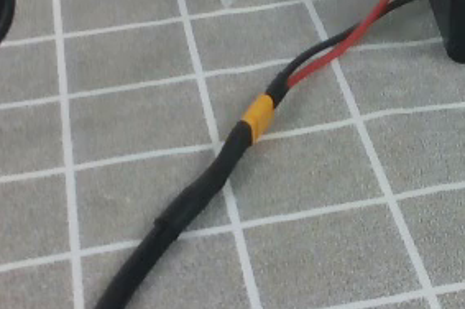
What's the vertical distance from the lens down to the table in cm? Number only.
21.6
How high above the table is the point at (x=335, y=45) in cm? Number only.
0.0
